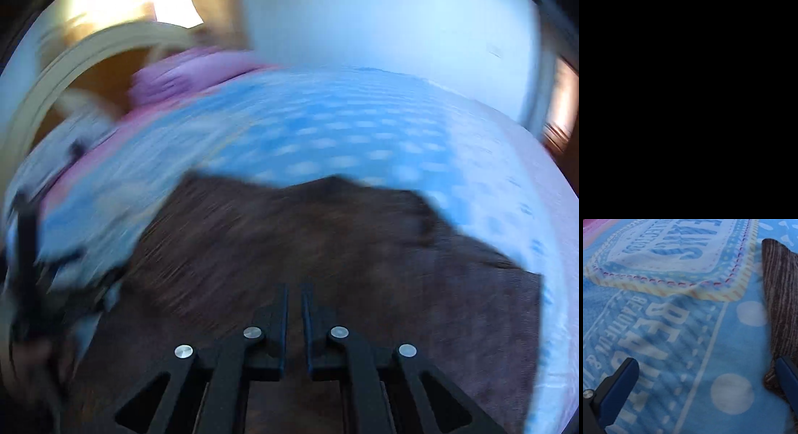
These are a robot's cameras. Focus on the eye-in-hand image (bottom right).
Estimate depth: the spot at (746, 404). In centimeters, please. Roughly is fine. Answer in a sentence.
The spot at (746, 404) has a depth from the camera of 9 cm.
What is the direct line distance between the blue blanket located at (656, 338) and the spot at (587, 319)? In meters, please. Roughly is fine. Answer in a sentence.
Measured in 3D, the distance from the blue blanket located at (656, 338) to the spot at (587, 319) is 0.09 m.
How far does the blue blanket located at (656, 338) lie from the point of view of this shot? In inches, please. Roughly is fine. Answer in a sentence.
The distance between the lens and the blue blanket located at (656, 338) is 5 in.
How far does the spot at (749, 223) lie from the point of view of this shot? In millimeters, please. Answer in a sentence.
Looking through the camera, the spot at (749, 223) is about 246 mm away.
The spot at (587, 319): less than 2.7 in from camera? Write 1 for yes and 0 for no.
0
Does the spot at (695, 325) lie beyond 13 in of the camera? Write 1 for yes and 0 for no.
0
